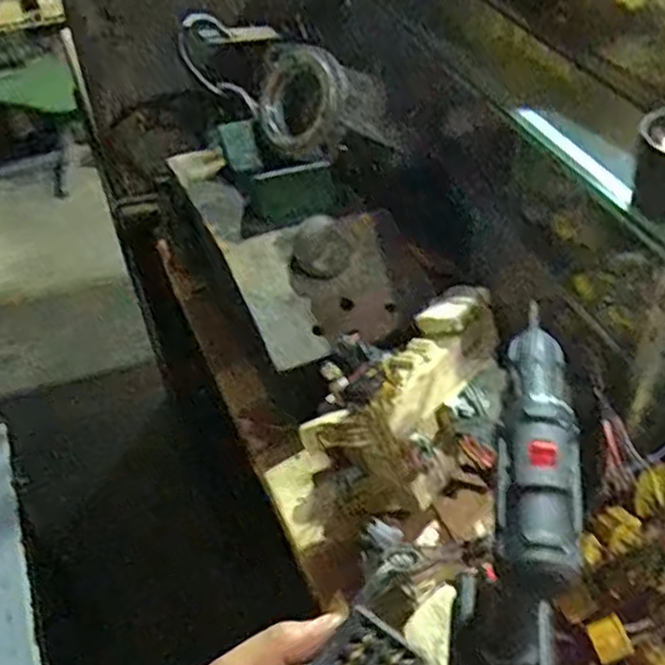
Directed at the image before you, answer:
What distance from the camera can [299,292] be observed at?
0.74 m

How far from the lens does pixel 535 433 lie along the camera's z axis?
418 millimetres

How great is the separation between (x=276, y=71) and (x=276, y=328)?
11.04 inches

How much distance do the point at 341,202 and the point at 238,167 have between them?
116 mm

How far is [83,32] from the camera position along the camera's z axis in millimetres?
971

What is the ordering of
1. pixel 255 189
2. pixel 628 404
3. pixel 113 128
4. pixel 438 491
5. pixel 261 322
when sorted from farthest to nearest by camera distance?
pixel 113 128, pixel 255 189, pixel 261 322, pixel 438 491, pixel 628 404

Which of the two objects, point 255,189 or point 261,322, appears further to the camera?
point 255,189

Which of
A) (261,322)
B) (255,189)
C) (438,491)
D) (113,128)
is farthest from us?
(113,128)

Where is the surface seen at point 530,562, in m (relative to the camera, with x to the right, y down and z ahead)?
(0.106, 0.122, 0.370)

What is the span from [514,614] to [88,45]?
0.83 metres

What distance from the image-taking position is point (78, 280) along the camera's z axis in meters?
2.46

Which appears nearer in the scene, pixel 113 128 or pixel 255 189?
pixel 255 189

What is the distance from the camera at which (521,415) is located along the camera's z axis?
16.83 inches

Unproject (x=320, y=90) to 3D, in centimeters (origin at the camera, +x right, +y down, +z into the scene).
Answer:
(-0.8, -24.0, 79.3)

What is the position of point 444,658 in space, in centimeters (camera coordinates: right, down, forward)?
(8.5, 24.8, 52.3)

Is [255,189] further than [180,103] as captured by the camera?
No

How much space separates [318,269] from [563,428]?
14.57 inches

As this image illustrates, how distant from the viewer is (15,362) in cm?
225.8

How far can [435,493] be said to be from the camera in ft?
2.03

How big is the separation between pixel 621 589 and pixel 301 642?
0.32 m

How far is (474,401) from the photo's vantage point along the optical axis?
0.61m

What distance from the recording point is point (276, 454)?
716 mm

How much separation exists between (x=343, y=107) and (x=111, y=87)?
0.39 m
